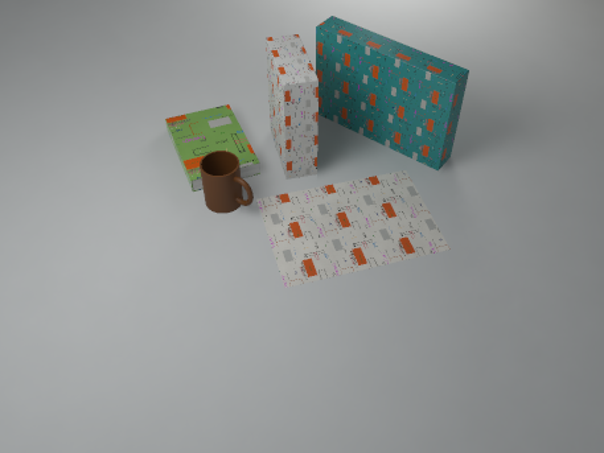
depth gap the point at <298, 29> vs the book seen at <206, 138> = 0.32 m.
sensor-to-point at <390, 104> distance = 1.20 m.
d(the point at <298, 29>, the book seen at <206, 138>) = 0.49 m.
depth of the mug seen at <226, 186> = 1.11 m.
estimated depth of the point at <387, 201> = 1.18 m.
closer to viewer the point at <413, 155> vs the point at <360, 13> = The point at <413, 155>.
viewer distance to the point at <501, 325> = 0.99 m.
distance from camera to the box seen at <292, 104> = 1.09 m.
